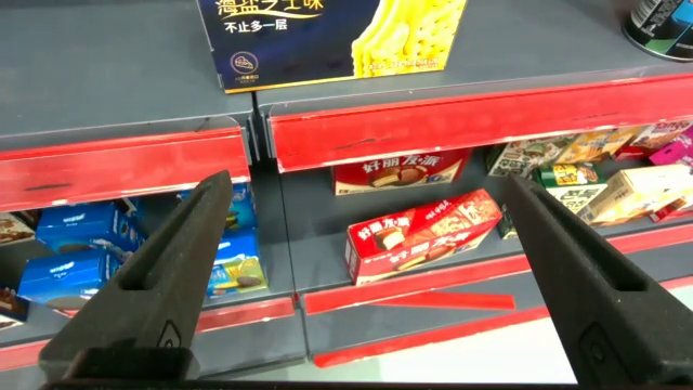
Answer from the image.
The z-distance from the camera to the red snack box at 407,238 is 0.511 meters.
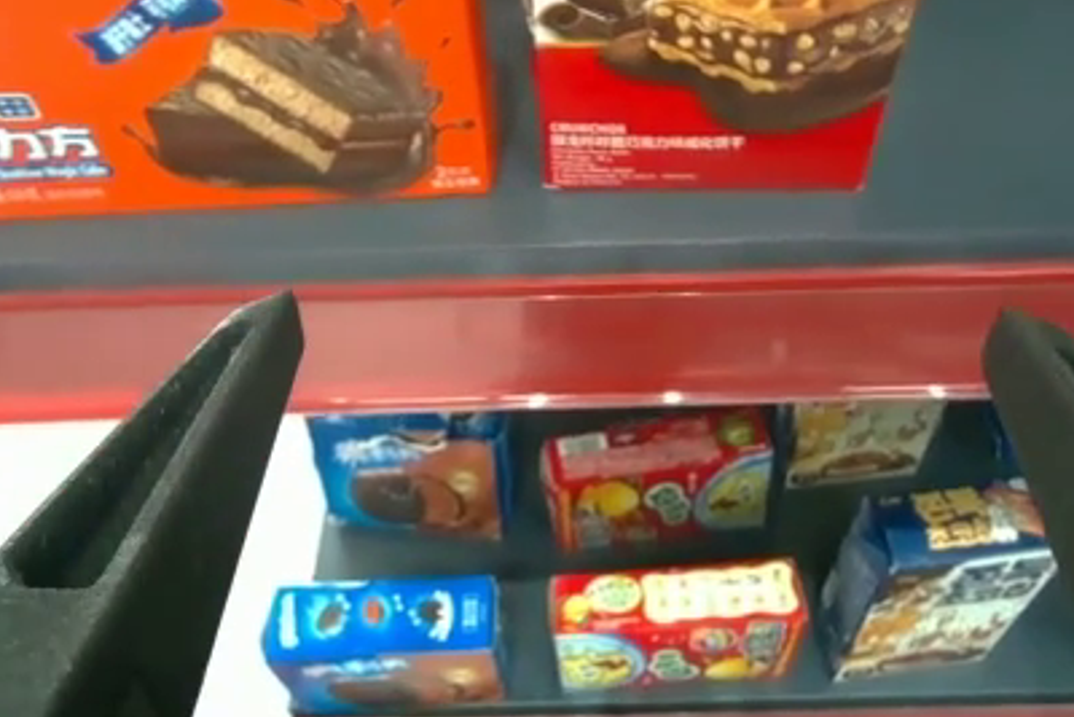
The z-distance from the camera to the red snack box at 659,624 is 0.510 meters.
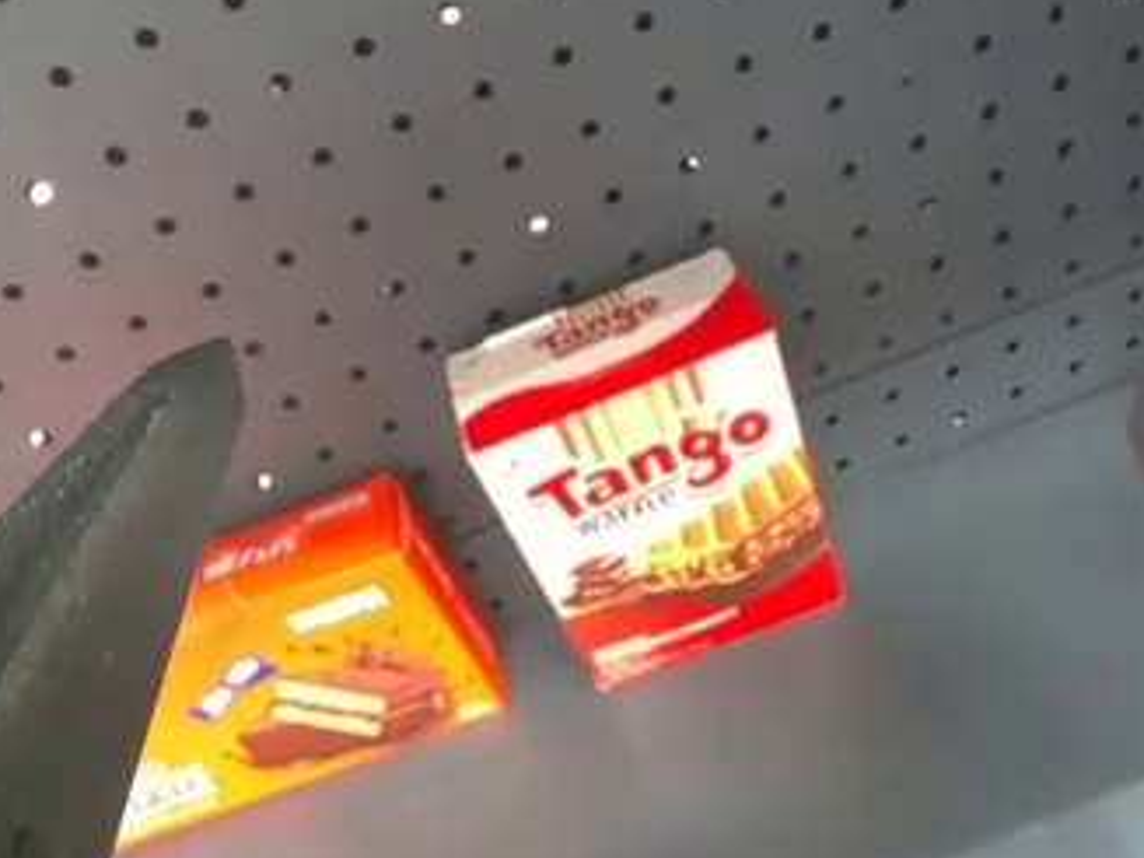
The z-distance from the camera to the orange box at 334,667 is 0.360 meters.
